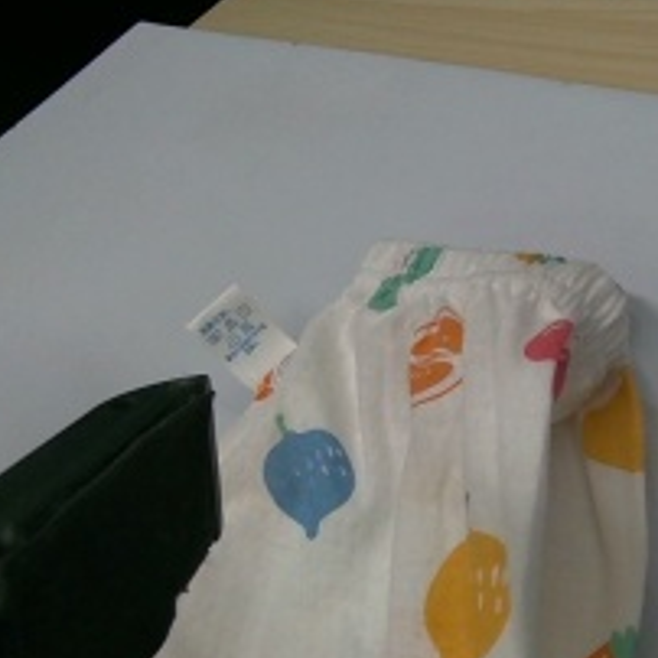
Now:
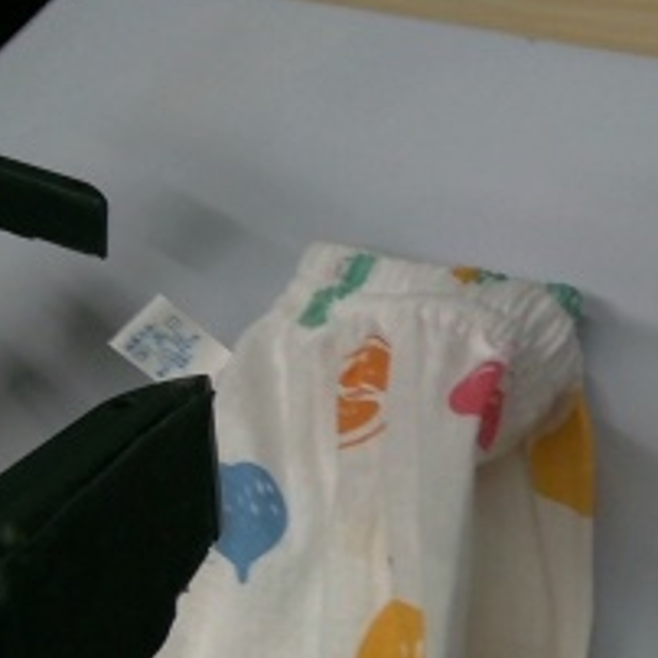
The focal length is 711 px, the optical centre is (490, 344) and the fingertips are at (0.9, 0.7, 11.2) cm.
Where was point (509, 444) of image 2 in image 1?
[567, 408]
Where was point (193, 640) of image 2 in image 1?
[259, 595]
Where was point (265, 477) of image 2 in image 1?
[334, 442]
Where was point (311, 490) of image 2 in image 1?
[379, 451]
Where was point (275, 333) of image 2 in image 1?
[342, 319]
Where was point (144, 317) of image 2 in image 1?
[218, 304]
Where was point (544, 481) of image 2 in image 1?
[595, 449]
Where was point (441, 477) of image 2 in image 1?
[519, 415]
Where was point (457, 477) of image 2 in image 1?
[534, 415]
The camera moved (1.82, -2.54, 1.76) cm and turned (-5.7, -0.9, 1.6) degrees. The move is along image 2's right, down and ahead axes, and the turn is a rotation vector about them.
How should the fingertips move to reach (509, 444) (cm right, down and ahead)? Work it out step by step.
Same point in image 1: (567, 408)
Lens distortion: small
Corrected for the turn = (567, 408) rotated by (5.7, 0.9, -1.6) degrees = (579, 335)
Parallax in y = 335 − 444 = -109 px
Pixels from centre = 335 − 344 = -9 px
Depth = (focal length × move down − pixels from centre × move ahead) ÷ parallax = (711 × (-2.54) − (-9) × 1.76) ÷ (-109) = (-1805.94 − (-15.84)) ÷ (-109) = -1790.1 ÷ (-109) = 16.4 cm
Right of the camera = (x − centre x) × depth ÷ focal length = (509 − 490) × 16.4 ÷ 711 = 0.4 cm
Down from the camera = (y − centre y) × depth ÷ focal length = (444 − 344) × 16.4 ÷ 711 = 2.3 cm
Offset = (right, down, depth) − fingertips = (0.4, 2.3, 16.4) − (0.9, 0.7, 11.2) = (-0.5, 1.6, 5.2) cm
Between the fingers? no
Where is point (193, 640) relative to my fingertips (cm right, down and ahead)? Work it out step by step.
Same point in image 1: (259, 595)
Lens distortion: small
Corrected for the turn = (259, 595) rotated by (5.7, 0.9, -1.6) degrees = (284, 523)
Parallax in y = 523 − 640 = -117 px
Pixels from centre = 523 − 344 = 179 px
Depth = (focal length × move down − pixels from centre × move ahead) ÷ parallax = (711 × (-2.54) − 179 × 1.76) ÷ (-117) = (-1805.94 − 315.04) ÷ (-117) = -2120.98 ÷ (-117) = 18.1 cm
Right of the camera = (x − centre x) × depth ÷ focal length = (193 − 490) × 18.1 ÷ 711 = -7.6 cm
Down from the camera = (y − centre y) × depth ÷ focal length = (640 − 344) × 18.1 ÷ 711 = 7.5 cm
Offset = (right, down, depth) − fingertips = (-7.6, 7.5, 18.1) − (0.9, 0.7, 11.2) = (-8.5, 6.8, 6.9) cm
Between the fingers? no
